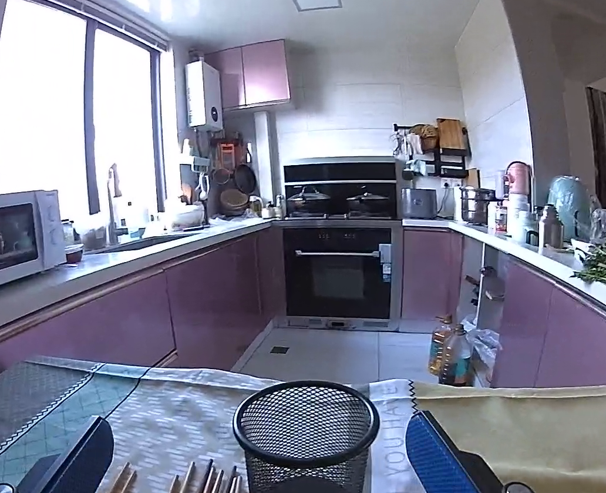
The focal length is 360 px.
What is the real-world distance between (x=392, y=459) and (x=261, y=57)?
2906 mm

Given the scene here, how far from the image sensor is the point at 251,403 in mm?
213

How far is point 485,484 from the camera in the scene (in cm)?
6.5

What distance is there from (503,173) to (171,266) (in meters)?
1.732

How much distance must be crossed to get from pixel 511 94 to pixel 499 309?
1.176 m

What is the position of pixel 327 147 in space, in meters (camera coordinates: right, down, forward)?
(0.214, -0.814, 2.875)

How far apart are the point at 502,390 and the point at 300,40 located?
2906 mm

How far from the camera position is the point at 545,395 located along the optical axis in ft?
1.105

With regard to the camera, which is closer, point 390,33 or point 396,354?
point 396,354

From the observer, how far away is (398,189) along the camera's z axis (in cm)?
265.2

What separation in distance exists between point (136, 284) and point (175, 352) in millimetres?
346

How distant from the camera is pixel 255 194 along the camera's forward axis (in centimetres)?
297.7

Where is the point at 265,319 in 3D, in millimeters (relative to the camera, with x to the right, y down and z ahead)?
(-256, 497, 2409)

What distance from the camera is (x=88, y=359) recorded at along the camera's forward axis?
75.9 cm

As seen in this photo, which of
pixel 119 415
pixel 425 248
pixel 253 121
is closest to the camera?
pixel 119 415

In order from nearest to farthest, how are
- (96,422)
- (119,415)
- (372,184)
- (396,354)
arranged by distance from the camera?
(96,422)
(119,415)
(396,354)
(372,184)

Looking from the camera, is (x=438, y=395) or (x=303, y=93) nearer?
(x=438, y=395)

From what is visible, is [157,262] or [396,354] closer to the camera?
[157,262]

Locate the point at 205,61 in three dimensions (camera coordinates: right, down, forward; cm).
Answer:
(-66.7, -141.8, 239.5)

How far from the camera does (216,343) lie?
1.593 meters

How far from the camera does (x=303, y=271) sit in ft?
8.190

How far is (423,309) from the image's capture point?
93.69 inches

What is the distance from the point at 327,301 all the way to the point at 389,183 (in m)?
0.996
